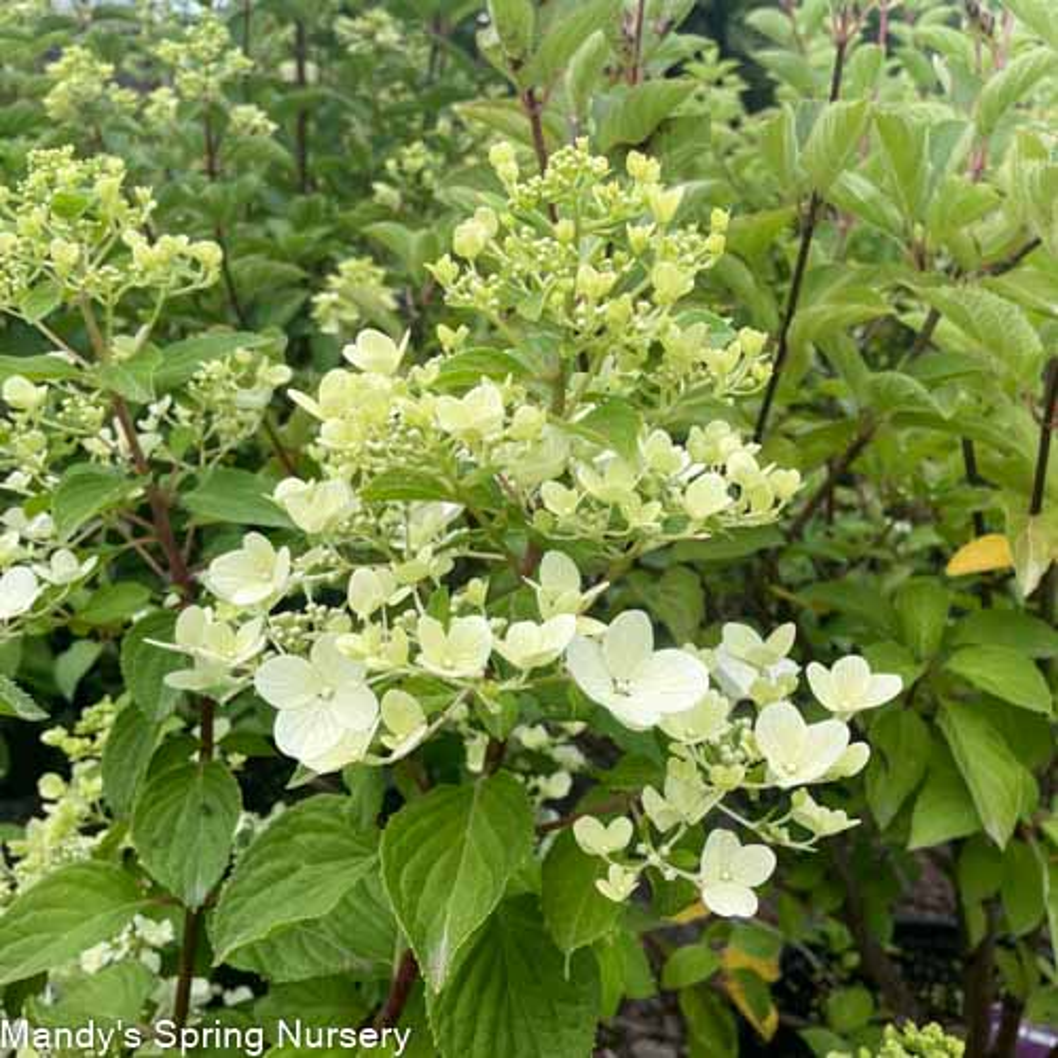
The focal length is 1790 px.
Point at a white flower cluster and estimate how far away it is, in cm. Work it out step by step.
Pixel: (726, 754)
Edges: (599, 889), (849, 657)
Apparent span = √((849 - 599)² + (889 - 657)²) = 341 px
Real span ≈ 9.1 cm
Distance from the camera = focal length × real span / apparent span = 1790 × 9.1 / 341 = 47.8 cm
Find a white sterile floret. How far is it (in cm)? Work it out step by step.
Pixel: (320, 705)
Edges: (290, 654), (350, 762)
Apparent span = √((350 - 290)² + (762 - 654)²) = 124 px
Real span ≈ 3.2 cm
Distance from the camera = focal length × real span / apparent span = 1790 × 3.2 / 124 = 46.2 cm
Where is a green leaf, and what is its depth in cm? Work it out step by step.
Pixel: (453, 864)
Edges: (420, 965), (500, 773)
Apparent span = √((500 - 420)² + (965 - 773)²) = 208 px
Real span ≈ 5.5 cm
Distance from the camera = focal length × real span / apparent span = 1790 × 5.5 / 208 = 47.3 cm
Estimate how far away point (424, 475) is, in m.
0.477
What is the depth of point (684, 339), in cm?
49.8
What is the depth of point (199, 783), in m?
0.604
